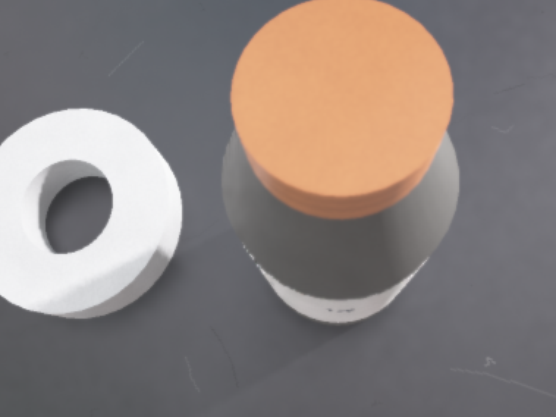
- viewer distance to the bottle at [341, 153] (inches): 3.2
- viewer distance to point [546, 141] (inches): 8.3
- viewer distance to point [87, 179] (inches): 8.6
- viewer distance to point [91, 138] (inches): 8.0
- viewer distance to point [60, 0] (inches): 9.4
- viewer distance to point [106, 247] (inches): 7.6
